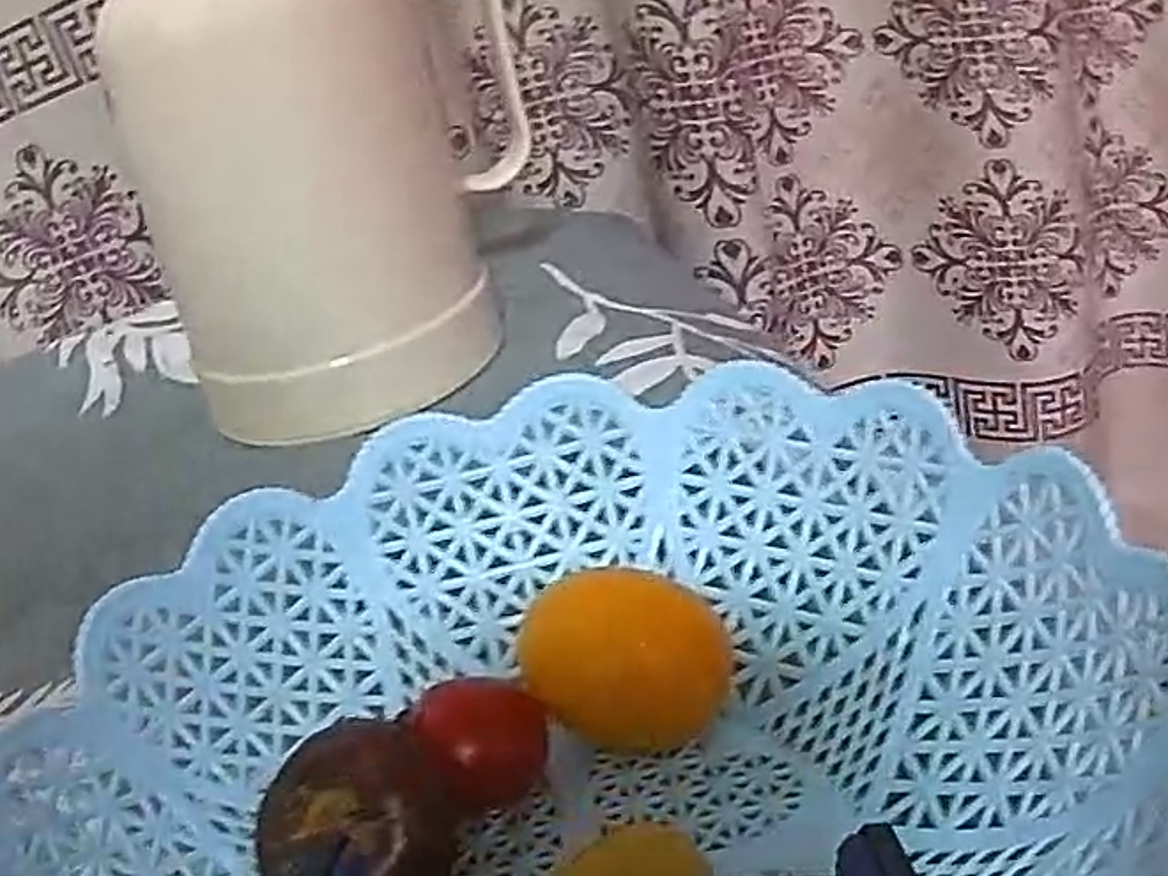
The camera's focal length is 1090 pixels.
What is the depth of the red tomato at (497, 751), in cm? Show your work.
Real span ≈ 2.7 cm
Opposite edges: (453, 679), (524, 794)
Span in the image = √((524 - 453)² + (794 - 679)²) = 135 px
Distance from the camera = focal length × real span / span in the image = 1090 × 2.7 / 135 = 21.8 cm
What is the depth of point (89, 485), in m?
0.394
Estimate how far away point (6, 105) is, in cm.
50.6
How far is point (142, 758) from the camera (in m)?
0.209
